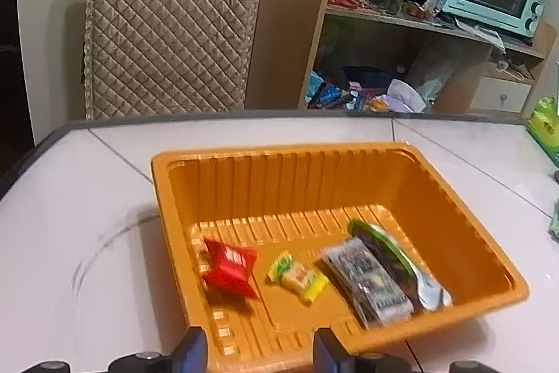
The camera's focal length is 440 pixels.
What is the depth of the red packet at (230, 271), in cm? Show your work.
Actual size ≈ 4.1 cm
Edges: (229, 296), (232, 245)
Size in the image = √((232 − 229)² + (296 − 245)²) = 51 px
Depth = focal length × actual size ÷ size in the image = 440 × 4.1 ÷ 51 = 35.4 cm
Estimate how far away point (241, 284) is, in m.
0.326
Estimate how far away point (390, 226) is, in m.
0.446
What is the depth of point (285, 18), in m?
1.079
